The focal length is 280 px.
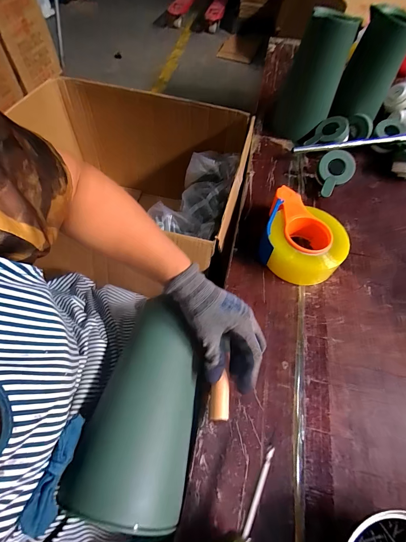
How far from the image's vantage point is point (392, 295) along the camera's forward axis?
475mm

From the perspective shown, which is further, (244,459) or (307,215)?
(307,215)

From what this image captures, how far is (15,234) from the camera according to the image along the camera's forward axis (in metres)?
0.179

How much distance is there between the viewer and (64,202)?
11.15 inches

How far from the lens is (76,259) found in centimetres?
54.3

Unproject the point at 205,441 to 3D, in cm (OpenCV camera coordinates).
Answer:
(0.3, 21.0, 34.0)

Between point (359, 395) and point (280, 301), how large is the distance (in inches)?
6.59

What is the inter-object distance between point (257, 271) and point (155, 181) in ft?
2.580

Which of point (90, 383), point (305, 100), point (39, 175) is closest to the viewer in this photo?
point (39, 175)

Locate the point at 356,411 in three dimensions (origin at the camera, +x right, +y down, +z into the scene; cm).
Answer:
(20.6, 18.8, 37.0)

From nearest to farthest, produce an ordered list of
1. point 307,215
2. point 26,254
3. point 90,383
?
point 26,254
point 90,383
point 307,215

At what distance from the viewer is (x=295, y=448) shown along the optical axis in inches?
13.53

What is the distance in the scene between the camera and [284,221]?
0.476 meters

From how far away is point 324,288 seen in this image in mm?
474

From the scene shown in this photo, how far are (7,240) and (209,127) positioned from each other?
2.438 ft

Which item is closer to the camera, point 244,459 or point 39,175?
point 39,175

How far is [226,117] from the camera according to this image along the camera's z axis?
73.3cm

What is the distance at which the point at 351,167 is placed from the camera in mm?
564

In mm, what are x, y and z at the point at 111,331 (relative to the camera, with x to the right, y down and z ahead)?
(-149, 97, 447)

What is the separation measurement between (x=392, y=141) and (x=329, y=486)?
2.348 ft

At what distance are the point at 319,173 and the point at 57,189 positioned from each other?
0.509 metres

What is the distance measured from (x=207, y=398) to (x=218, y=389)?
0.034 meters
